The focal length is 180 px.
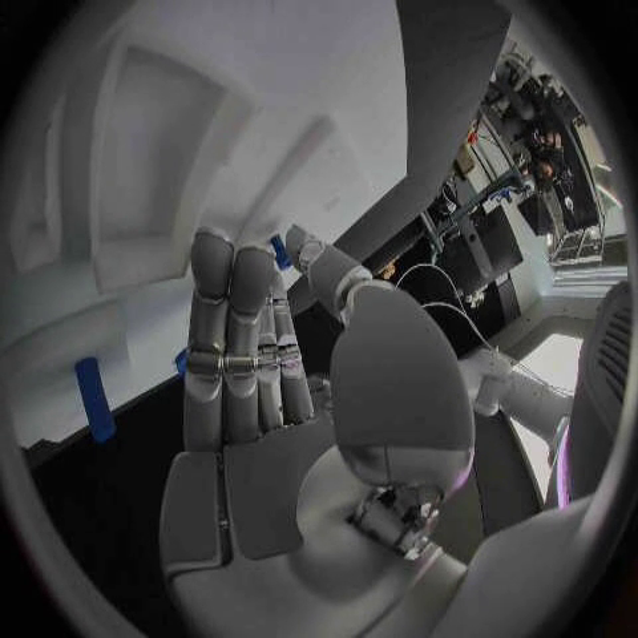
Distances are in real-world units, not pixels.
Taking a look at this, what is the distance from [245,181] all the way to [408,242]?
1292 millimetres

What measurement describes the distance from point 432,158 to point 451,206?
1698 millimetres

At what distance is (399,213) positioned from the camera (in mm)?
329

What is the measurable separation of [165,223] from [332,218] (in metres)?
0.144

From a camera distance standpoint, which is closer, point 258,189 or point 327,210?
point 258,189

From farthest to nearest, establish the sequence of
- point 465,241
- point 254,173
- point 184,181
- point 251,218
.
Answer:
point 465,241, point 251,218, point 254,173, point 184,181

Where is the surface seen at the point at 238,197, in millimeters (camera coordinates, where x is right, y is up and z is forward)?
(-39, 50, 80)

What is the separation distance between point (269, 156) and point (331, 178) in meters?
0.055

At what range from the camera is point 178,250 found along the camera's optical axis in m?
0.077

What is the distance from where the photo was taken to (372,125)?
3.23 inches

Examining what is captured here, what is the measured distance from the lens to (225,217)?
86 mm

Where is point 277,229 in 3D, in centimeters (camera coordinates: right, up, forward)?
(-2.6, 5.2, 12.3)

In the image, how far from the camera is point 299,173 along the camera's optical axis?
0.291 ft

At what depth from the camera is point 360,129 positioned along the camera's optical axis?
0.081 metres

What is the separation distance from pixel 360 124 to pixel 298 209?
0.203ft

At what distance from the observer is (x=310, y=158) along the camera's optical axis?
0.084 m

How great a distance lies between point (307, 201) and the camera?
11.6 centimetres

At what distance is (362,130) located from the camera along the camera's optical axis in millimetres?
83

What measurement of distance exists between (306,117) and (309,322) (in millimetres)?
1351

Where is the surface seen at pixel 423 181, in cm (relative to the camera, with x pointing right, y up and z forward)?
(18.3, 18.2, 23.0)

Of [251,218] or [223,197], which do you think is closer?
[223,197]

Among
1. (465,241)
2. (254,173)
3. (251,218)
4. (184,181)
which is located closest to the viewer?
(184,181)

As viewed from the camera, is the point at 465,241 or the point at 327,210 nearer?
the point at 327,210
